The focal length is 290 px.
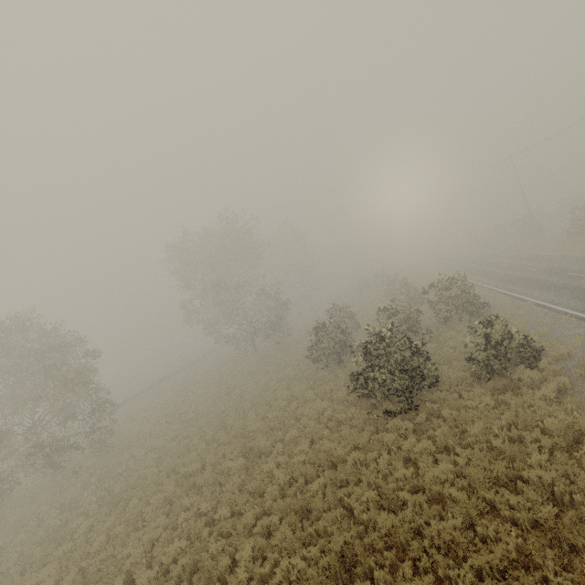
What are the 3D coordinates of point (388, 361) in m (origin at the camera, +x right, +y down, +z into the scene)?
(4.18, 2.99, 12.67)

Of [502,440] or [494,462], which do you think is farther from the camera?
[502,440]

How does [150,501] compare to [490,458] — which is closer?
[490,458]

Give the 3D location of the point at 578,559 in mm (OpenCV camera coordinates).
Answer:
(5451, 5102, 5582)

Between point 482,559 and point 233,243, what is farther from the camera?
point 233,243

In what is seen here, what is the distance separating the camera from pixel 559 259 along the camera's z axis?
2497 centimetres

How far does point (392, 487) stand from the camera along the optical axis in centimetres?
870

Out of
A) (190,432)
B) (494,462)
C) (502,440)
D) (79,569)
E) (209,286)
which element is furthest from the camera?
(209,286)

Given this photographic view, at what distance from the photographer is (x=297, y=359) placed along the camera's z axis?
26984 millimetres

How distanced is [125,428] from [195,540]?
72.1 feet

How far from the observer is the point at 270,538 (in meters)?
8.92

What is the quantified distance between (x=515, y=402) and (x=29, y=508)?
25464 millimetres

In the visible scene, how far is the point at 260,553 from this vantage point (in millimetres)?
8250

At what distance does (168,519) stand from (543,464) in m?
12.6

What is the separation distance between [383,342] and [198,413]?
16.9 meters

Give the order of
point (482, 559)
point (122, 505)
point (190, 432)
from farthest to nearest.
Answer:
point (190, 432), point (122, 505), point (482, 559)

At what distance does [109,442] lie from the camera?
23.7 metres

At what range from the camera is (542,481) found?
6.91m

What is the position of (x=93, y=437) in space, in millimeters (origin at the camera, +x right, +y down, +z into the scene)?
(-14465, 10541, 21281)
